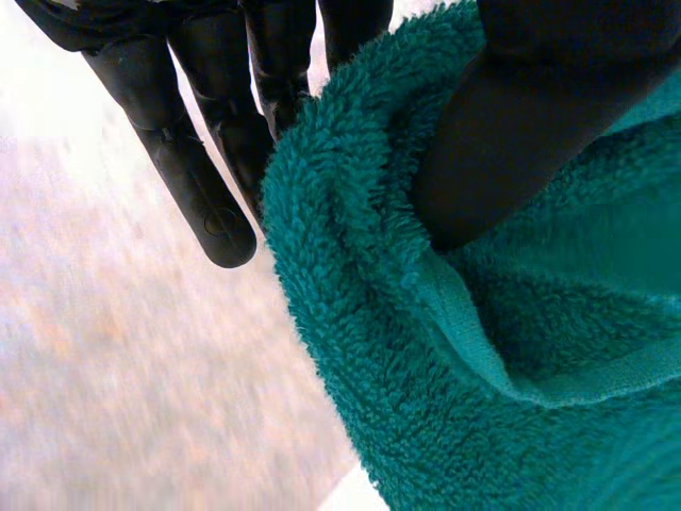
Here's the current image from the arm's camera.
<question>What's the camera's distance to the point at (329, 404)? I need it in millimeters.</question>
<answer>646 millimeters</answer>
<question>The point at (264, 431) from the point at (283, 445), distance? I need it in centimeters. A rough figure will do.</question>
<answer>4 centimeters</answer>
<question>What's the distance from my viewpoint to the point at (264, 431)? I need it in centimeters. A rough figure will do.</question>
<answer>61 centimeters</answer>
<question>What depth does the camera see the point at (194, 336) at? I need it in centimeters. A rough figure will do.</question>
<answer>60 centimeters</answer>
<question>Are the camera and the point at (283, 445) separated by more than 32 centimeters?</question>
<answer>yes</answer>
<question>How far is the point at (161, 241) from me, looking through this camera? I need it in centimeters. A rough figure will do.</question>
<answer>61 centimeters</answer>
